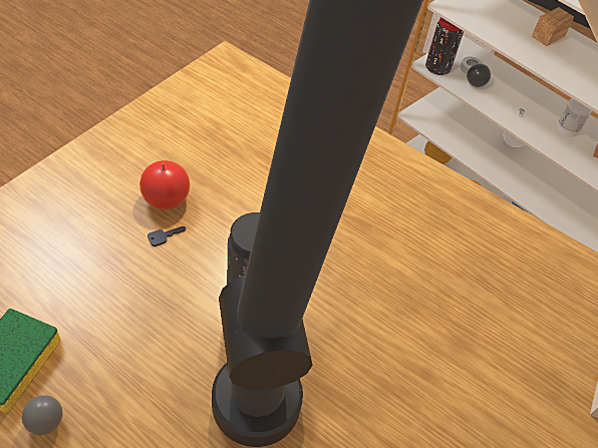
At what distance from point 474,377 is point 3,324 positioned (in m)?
0.540

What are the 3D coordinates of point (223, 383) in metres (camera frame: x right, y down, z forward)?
(-0.081, 0.170, 0.710)

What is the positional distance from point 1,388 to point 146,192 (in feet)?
0.957

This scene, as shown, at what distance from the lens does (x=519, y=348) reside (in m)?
0.812

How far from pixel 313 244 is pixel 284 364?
157 millimetres

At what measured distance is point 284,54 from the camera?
8.122 feet

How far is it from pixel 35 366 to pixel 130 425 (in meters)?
0.124

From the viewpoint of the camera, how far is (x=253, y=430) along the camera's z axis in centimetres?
68.1

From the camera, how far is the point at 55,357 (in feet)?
2.452

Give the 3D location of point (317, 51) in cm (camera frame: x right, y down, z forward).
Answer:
(1.0, -9.1, 35.2)

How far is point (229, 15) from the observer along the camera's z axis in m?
2.598

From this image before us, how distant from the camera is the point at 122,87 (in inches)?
89.68

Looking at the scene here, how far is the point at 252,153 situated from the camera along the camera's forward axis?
975mm

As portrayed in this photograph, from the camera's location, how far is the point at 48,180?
90.7 cm

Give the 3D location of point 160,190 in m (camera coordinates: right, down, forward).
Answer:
(-0.178, -0.043, 0.851)

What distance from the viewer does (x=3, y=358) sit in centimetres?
71.3
